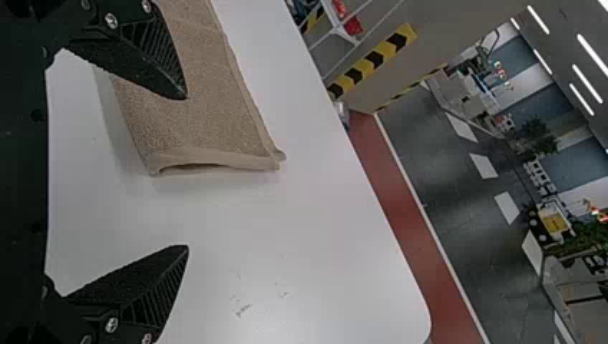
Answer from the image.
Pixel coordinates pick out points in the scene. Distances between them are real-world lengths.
Prompt: Find the distance between the spot at pixel (340,62) and the spot at pixel (210,235). Use a full sentence.
Response: The Euclidean distance from the spot at pixel (340,62) to the spot at pixel (210,235) measures 2.26 m.

Prompt: Could you work out the distance between the spot at pixel (347,37) and the spot at pixel (69,199)? Reply in plain English.
Response: Straight-line distance, the spot at pixel (347,37) to the spot at pixel (69,199): 2.12 m.

Prompt: How far from the camera would you say the spot at pixel (347,37) is? Tell me briefly.
Response: The spot at pixel (347,37) sits 2.08 m from the camera.

Prompt: please estimate depth for the spot at pixel (439,122)
Use a full sentence.
Response: The estimated depth of the spot at pixel (439,122) from the camera is 5.37 m.

Prompt: I'd like the distance from the camera to the spot at pixel (210,235). Use a full sentence.
Response: The estimated depth of the spot at pixel (210,235) from the camera is 0.27 m.

Prompt: Distance of the spot at pixel (258,152) from the lens? Use a full sentence.
Response: Along the camera's viewing axis, the spot at pixel (258,152) is 0.37 m out.

Prompt: How much greater is the camera distance to the spot at pixel (499,202) than to the spot at pixel (69,199)? Use a full sentence.
Response: Measured from the camera, the spot at pixel (499,202) sits behind the spot at pixel (69,199) by 5.53 m.

